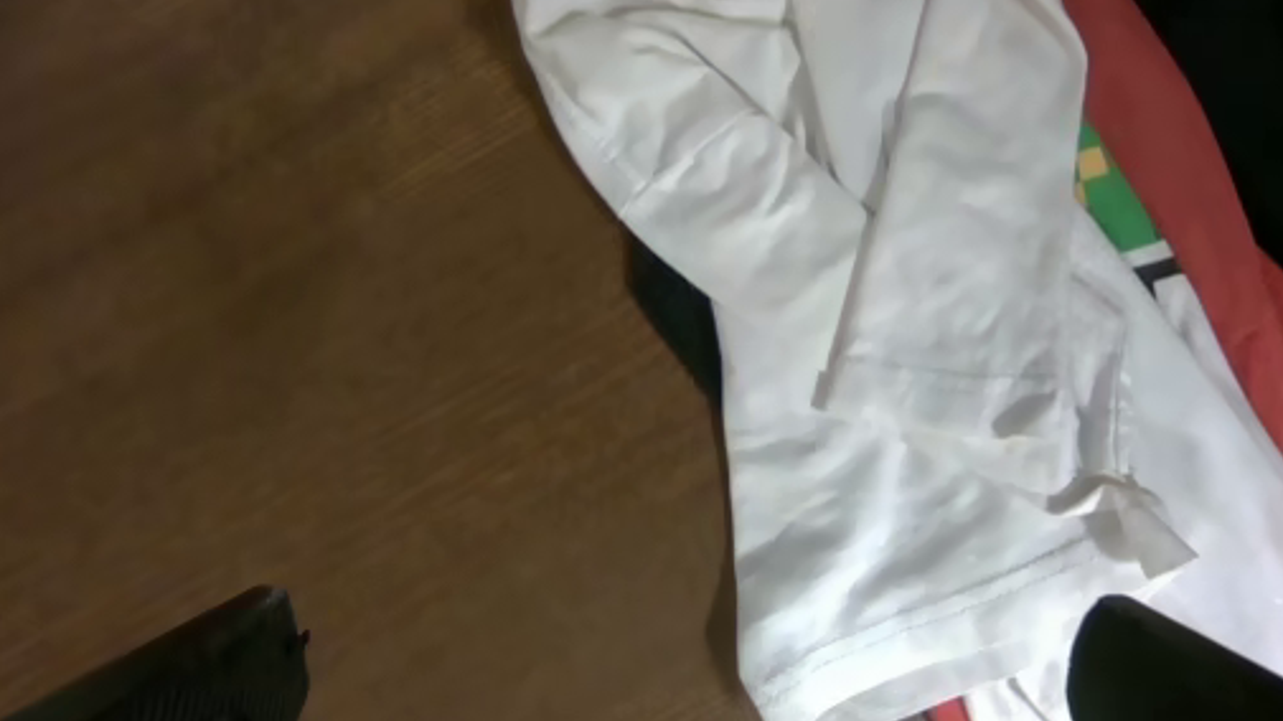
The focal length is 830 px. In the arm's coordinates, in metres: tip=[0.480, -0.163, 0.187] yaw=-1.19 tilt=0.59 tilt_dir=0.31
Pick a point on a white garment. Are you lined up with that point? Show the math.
White garment: pixel (898, 260)
Where the gripper would land: (662, 519)
Offset right in the picture: about 0.074 m
Offset up in the picture: about 0.085 m
Picture right, in the arm's axes = (cos(yaw), sin(yaw)) = (cos(-1.19), sin(-1.19)) = (0.372, -0.928)
Picture up, in the arm's axes = (-sin(yaw), cos(yaw)) = (0.928, 0.372)
Move = offset right * picture right + offset up * picture up = 0.074 * (0.372, -0.928) + 0.085 * (0.928, 0.372) = (0.106, -0.037) m
Goal = tip + move = (0.480, -0.163) + (0.106, -0.037) = (0.586, -0.200) m
Length of the move = sqrt(0.106^2 + (-0.037)^2) = 0.112 m
Lined up (within 0.02 m)? 0.112 >= 0.02, so no
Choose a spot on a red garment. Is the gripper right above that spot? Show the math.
Red garment: pixel (1266, 389)
Where the gripper would land: (662, 519)
Offset right in the picture: about 0.200 m
Offset up in the picture: about 0.045 m
Picture right, in the arm's axes = (cos(yaw), sin(yaw)) = (cos(-1.19), sin(-1.19)) = (0.372, -0.928)
Picture up, in the arm's axes = (-sin(yaw), cos(yaw)) = (0.928, 0.372)
Move = offset right * picture right + offset up * picture up = 0.200 * (0.372, -0.928) + 0.045 * (0.928, 0.372) = (0.116, -0.169) m
Goal = tip + move = (0.480, -0.163) + (0.116, -0.169) = (0.596, -0.332) m
Length of the move = sqrt(0.116^2 + (-0.169)^2) = 0.205 m
Lined up (within 0.02 m)? 0.205 >= 0.02, so no
